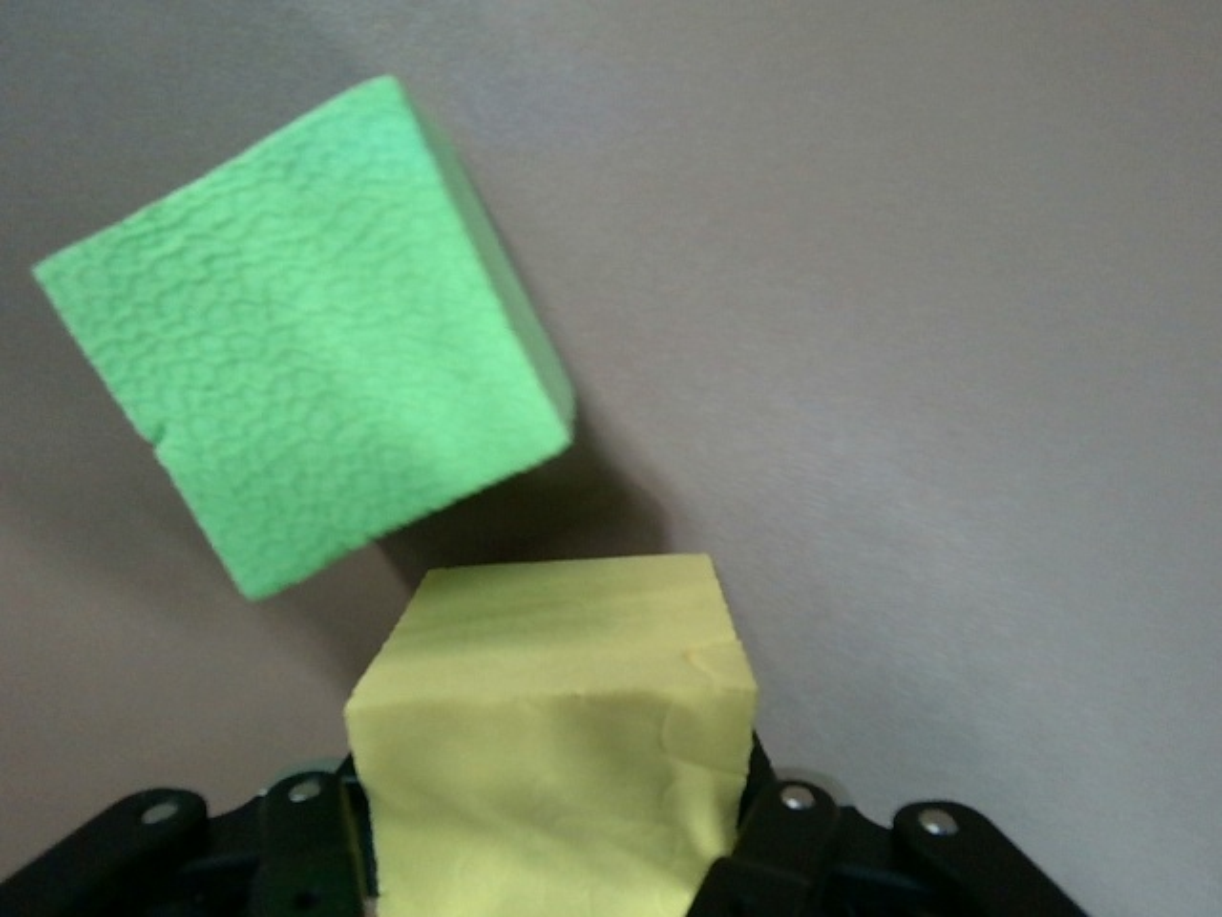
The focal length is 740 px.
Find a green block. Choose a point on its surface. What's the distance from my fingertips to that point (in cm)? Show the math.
Where the fingertips would meet: at (570, 746), depth: about 16.4 cm
Green block: at (306, 411), depth: about 11.2 cm
Ahead = object depth - fingertip depth = 11.2 - 16.4 = -5.2 cm
Right of the fingertips: about -3.7 cm
Down from the fingertips: about -7.1 cm
Distance = sqrt(ahead^2 + right^2 + down^2) = sqrt((-5.2)^2 + (-3.7)^2 + (-7.1)^2) = 9.5 cm
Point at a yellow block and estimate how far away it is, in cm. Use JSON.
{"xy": [543, 747], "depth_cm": 11.3}
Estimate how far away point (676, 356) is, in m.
0.172
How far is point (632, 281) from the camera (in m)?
0.168
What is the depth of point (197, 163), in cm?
15.8
